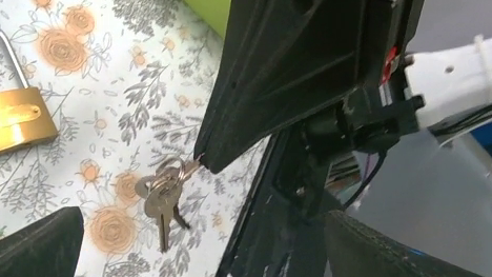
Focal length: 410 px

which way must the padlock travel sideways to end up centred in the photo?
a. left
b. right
b
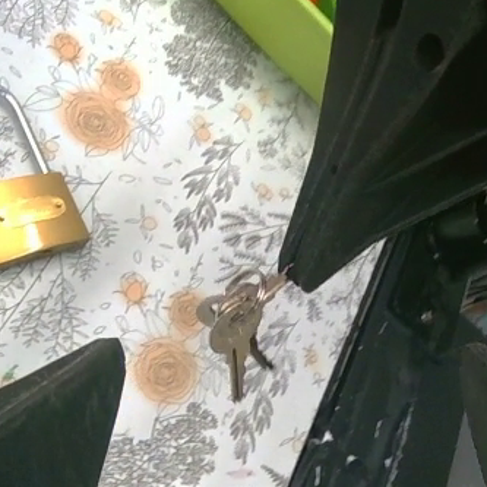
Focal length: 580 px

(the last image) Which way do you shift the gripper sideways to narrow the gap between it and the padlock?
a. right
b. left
b
